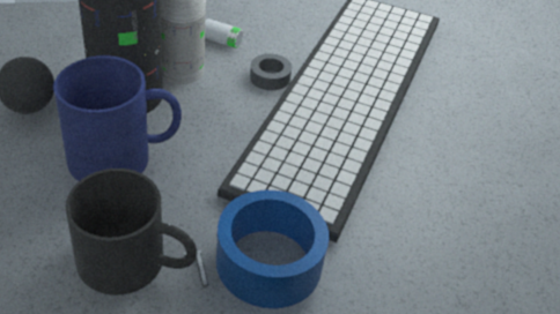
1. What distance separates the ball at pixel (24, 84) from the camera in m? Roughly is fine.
0.72 m.
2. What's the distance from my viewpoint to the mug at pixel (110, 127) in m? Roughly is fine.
0.64 m.
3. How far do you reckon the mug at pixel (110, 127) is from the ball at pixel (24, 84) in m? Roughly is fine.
0.15 m.
